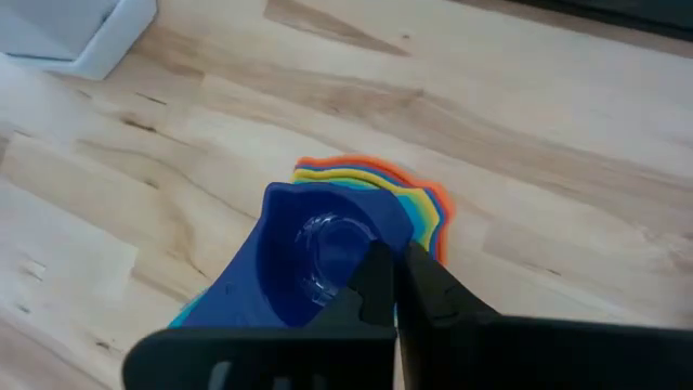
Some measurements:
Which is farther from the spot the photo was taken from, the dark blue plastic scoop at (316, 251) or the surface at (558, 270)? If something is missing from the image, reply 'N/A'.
the surface at (558, 270)
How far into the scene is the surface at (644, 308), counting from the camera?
7.0 in
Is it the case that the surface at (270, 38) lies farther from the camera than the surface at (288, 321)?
yes
